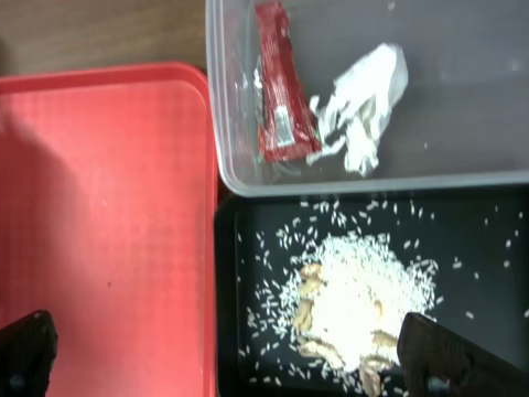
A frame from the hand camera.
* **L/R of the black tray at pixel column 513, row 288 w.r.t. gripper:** Right.
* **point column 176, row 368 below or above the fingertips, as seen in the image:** Below.
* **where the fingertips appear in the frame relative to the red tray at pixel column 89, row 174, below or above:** Below.
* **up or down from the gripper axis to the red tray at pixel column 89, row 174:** Down.
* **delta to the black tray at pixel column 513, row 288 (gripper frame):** 22.5 cm right, 11.0 cm down, 15.5 cm forward.
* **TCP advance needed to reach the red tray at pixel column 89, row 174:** 27.5 cm.
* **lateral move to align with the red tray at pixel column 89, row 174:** 14.5 cm left.
